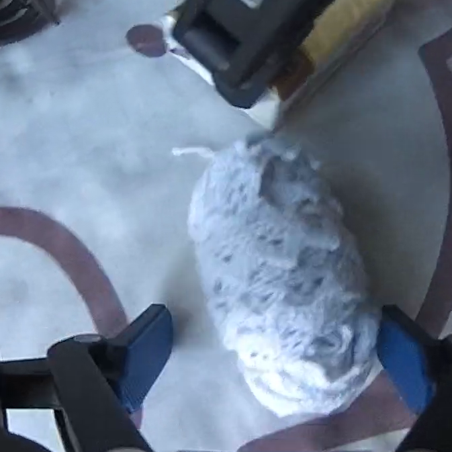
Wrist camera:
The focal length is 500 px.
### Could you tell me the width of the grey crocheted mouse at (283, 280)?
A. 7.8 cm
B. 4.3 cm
B.

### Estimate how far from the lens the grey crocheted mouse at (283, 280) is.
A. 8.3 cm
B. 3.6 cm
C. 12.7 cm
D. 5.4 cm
C.

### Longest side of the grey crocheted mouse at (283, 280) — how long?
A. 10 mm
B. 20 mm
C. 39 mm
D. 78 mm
D.

